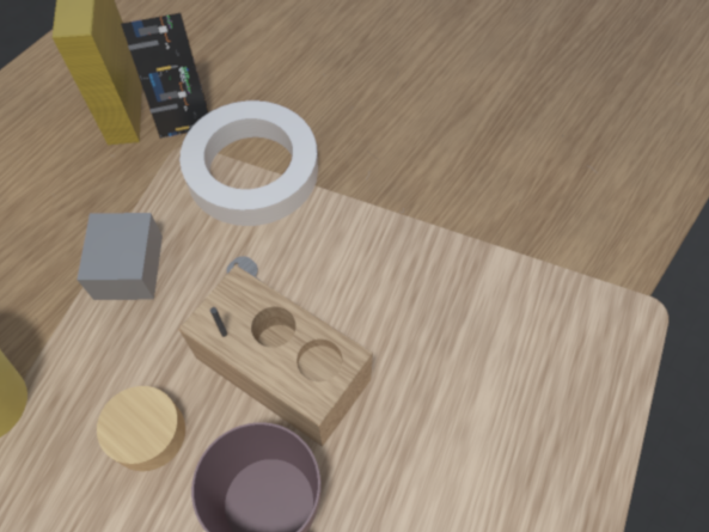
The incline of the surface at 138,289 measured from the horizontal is 90°.
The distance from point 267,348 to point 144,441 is 10.6 centimetres.
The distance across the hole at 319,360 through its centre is 3.1 centimetres.
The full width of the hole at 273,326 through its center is 3.1 centimetres.
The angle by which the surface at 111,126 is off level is 90°.
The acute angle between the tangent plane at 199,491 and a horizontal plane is 87°.
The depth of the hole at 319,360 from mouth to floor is 1.2 centimetres.
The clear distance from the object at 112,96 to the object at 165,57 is 1.3 centimetres.
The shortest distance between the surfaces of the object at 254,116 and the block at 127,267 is 4.0 centimetres.
